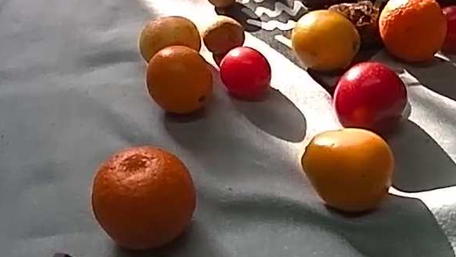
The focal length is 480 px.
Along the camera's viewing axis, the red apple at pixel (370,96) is 24.2 cm out.
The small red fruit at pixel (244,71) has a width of 2.9 cm.
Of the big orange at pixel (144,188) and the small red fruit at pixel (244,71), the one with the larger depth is the small red fruit.
